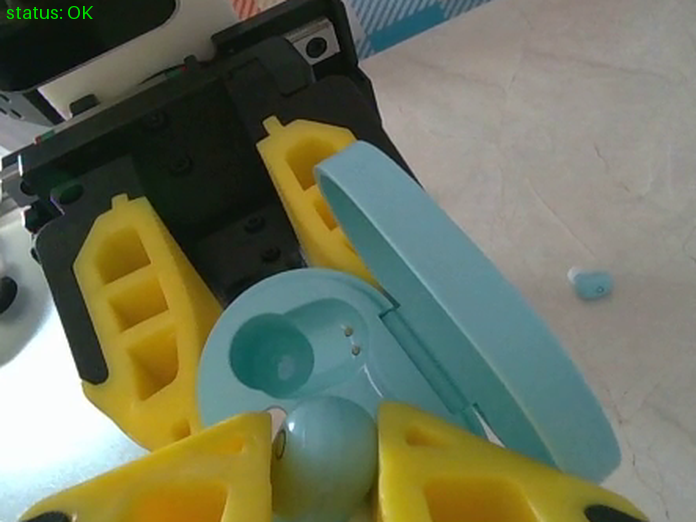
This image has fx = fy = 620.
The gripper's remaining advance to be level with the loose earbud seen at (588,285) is 26.8 centimetres.
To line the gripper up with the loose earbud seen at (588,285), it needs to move 17.4 centimetres right.
